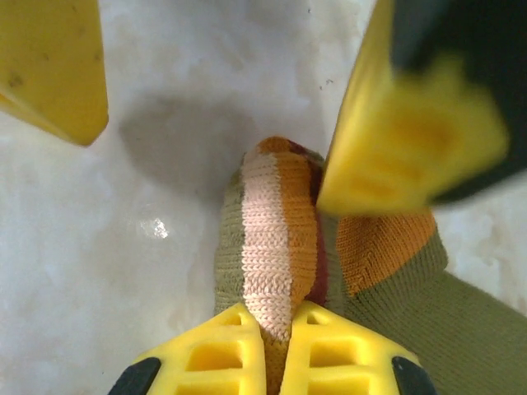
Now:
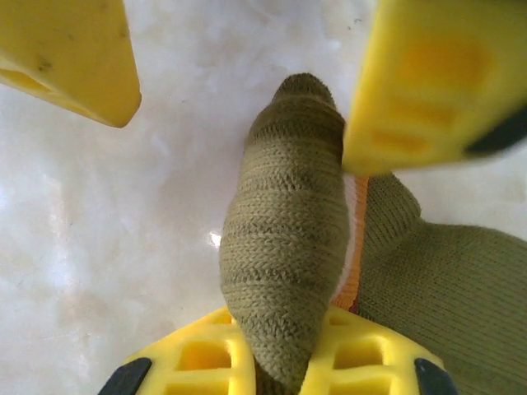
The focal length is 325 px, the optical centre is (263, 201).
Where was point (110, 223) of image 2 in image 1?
[29, 270]
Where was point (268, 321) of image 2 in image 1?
moved
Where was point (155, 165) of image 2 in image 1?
[94, 208]
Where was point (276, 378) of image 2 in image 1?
on the gripper
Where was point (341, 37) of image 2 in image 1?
[312, 95]
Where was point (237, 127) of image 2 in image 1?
[193, 176]
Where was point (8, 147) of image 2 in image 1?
out of view
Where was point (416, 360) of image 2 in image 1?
on the gripper
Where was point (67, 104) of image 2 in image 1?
moved
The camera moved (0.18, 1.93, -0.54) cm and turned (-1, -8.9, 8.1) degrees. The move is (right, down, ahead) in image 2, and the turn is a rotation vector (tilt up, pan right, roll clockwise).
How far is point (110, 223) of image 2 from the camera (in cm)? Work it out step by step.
Same point in image 1: (29, 270)
Lens distortion: small
Without the rotation = (29, 270) rotated by (1, 8.9, -8.1) degrees = (109, 284)
Shift in y = 284 − 223 = 61 px
Pixels from centre = 284 − 201 = 83 px
Depth = (focal length × move down − pixels from centre × move ahead) / shift = (325 × 1.93 − 83 × (-0.54)) / 61 = (627.25 − (-44.82)) / 61 = 672.07 / 61 = 11.0 cm
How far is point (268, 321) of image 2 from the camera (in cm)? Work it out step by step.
Same point in image 1: it moved, so can't triangulate
Depth by eye ≈ 6.5 cm
